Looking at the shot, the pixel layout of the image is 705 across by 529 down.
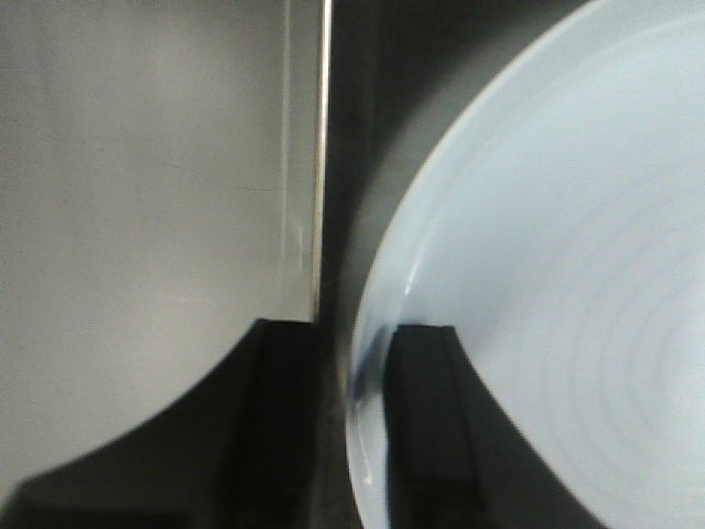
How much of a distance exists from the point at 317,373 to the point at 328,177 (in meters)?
0.041

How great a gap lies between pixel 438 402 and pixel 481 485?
0.018m

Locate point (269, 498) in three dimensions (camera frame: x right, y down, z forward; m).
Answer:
(-0.009, 0.033, 0.069)

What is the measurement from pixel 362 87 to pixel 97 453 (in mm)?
82

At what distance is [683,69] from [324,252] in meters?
0.086

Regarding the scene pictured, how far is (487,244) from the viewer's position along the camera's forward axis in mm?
119

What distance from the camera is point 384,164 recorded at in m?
0.116

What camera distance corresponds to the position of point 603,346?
0.421 feet

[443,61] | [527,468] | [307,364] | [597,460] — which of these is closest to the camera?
[527,468]

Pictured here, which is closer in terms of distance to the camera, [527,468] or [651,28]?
[527,468]

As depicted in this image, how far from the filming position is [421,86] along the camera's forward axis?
113 millimetres

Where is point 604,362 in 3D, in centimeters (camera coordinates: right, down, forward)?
(6.3, 2.9, 12.9)

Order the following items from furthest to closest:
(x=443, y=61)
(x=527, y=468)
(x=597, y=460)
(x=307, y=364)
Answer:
(x=597, y=460)
(x=443, y=61)
(x=307, y=364)
(x=527, y=468)

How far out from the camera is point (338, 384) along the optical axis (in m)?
0.122

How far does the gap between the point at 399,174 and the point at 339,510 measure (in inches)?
3.30

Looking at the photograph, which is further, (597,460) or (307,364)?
(597,460)

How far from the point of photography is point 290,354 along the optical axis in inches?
3.74

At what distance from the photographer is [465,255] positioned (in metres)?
0.119

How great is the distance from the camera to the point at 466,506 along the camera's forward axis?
0.064m

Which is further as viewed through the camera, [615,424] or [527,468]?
[615,424]

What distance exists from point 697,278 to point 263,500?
11.1cm

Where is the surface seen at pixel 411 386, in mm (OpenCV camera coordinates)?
(12, 24, 89)

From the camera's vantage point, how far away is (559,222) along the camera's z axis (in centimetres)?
12.0
